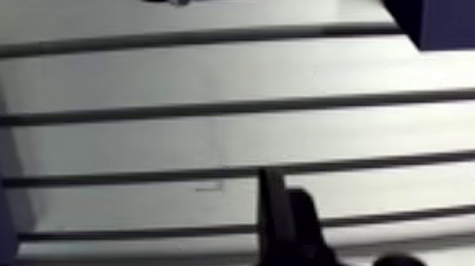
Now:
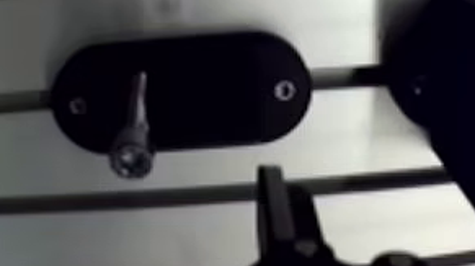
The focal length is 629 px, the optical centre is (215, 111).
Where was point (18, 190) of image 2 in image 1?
[85, 33]
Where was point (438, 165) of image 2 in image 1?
[389, 19]
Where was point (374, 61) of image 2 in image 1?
out of view
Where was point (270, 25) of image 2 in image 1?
out of view
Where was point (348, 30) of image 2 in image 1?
out of view
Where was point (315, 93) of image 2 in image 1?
out of view
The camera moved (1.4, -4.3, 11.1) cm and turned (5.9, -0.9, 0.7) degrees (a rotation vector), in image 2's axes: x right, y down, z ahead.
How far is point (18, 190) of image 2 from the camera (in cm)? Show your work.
Same point in image 1: (85, 33)
Lens distortion: too large to triangulate
Depth by eye ~ 27.3 cm
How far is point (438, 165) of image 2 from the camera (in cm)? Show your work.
Same point in image 1: (389, 19)
Lens distortion: too large to triangulate
Depth by eye ~ 27.4 cm
